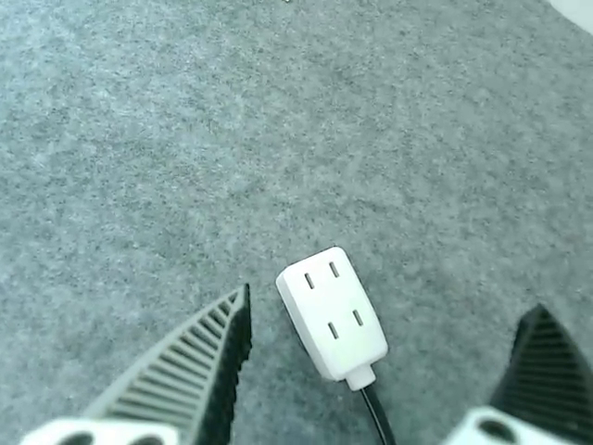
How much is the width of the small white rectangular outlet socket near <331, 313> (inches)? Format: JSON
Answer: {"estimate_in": 1.1}
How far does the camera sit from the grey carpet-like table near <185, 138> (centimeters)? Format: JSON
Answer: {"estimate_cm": 16.3}
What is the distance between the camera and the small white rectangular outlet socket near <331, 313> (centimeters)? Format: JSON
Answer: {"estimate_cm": 14.0}
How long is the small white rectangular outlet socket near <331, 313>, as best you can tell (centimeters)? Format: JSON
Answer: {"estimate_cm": 4.8}
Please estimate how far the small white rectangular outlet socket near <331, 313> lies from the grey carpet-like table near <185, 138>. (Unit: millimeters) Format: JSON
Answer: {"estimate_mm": 86}
